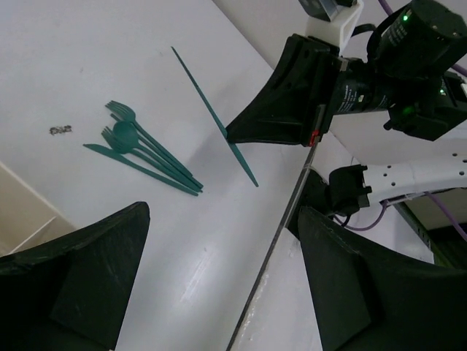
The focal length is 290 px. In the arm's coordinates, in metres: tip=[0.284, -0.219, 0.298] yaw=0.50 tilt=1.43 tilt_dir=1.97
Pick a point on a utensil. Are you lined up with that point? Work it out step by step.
Utensil: pixel (99, 149)
Where the gripper would land if lowered vertically: (97, 283)
Gap right in the image: about -0.041 m
Gap up in the image: about 0.182 m
Image right, in the arm's axes = (cos(yaw), sin(yaw)) = (cos(0.50), sin(0.50)) = (0.878, 0.479)
Image up, in the arm's axes = (-sin(yaw), cos(yaw)) = (-0.479, 0.878)
Move = gap right * image right + gap up * image up = -0.041 * (0.878, 0.479) + 0.182 * (-0.479, 0.878) = (-0.123, 0.140) m
Goal = tip + move = (0.284, -0.219) + (-0.123, 0.140) = (0.161, -0.079) m
Distance to move = sqrt((-0.123)^2 + 0.140^2) = 0.186 m
Lined up (within 0.02 m)? 0.186 >= 0.02, so no
